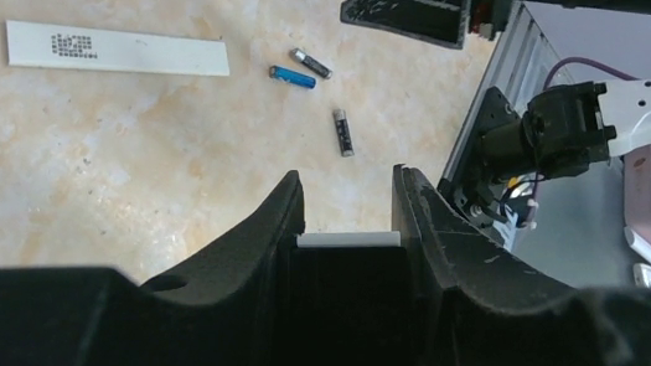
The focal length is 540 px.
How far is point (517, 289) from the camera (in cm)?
7.2
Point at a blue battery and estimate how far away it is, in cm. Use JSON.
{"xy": [287, 75], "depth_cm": 45.6}
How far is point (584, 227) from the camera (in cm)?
76.9
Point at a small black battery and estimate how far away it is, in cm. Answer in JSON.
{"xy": [337, 112], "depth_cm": 49.0}
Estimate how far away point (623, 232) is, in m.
0.855
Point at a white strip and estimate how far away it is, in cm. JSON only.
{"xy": [46, 46], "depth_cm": 33.0}
